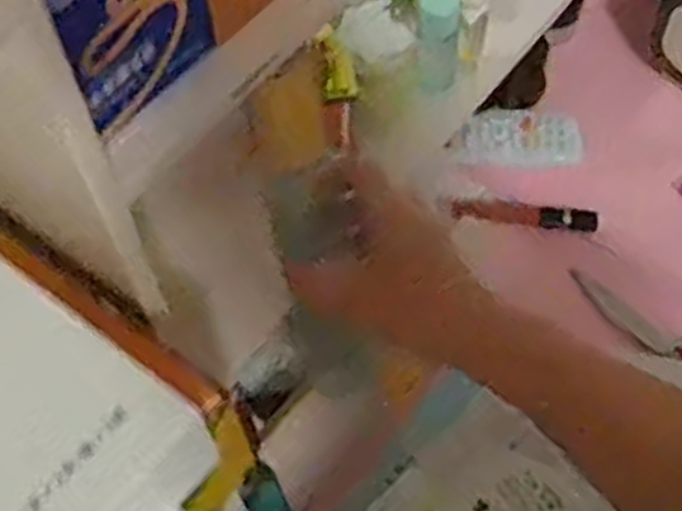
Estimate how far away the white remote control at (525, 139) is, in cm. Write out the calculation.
Edges: (451, 141), (584, 141)
Actual size parallel to the image plane ≈ 10.7 cm
Size in the image = 584 - 451 = 133 px
Focal length ≈ 920 px
Distance from the camera = focal length × actual size / size in the image = 920 × 10.7 / 133 = 74.0 cm
